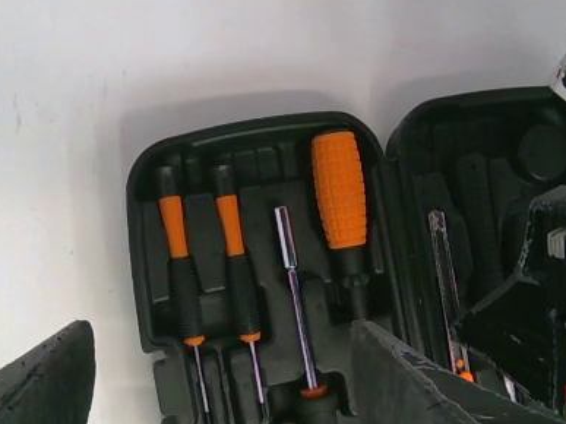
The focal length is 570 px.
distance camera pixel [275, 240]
30.6 cm.
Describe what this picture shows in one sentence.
An open black tool case holding screwdrivers and other tools with orange and black handles lies on a white surface, with dark gripper parts at the edges of the view.
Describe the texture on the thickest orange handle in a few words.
Raised, bumpy grip pattern
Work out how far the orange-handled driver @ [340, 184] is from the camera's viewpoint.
30.9 cm from the camera.
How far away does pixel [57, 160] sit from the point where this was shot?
Pixel [57, 160] sits about 30.2 cm away.
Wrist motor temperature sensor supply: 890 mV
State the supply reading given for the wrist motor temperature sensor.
890 mV
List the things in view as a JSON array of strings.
["open black tool case", "orange and black screwdrivers", "thick orange handle", "shiny metal shaft", "white surface", "dark gripper fingers"]
